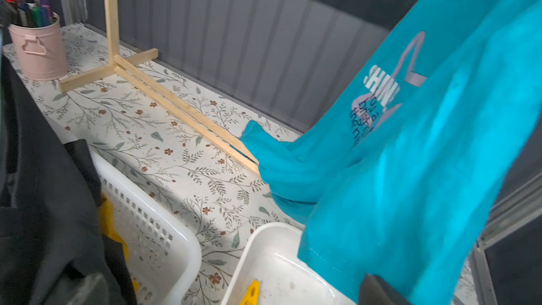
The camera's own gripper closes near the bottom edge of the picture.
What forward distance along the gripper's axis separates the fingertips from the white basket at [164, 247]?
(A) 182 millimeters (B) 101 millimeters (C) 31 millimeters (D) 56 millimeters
(A)
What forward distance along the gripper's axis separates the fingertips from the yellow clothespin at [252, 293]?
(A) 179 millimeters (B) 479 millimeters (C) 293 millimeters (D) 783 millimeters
(A)
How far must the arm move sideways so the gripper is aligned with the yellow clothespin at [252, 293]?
Right 20 millimeters
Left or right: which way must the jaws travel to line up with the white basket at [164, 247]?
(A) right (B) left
(B)
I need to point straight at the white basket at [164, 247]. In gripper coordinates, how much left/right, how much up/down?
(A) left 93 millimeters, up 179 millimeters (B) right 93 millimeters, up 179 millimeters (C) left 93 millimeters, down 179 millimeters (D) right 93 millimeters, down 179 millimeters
(C)
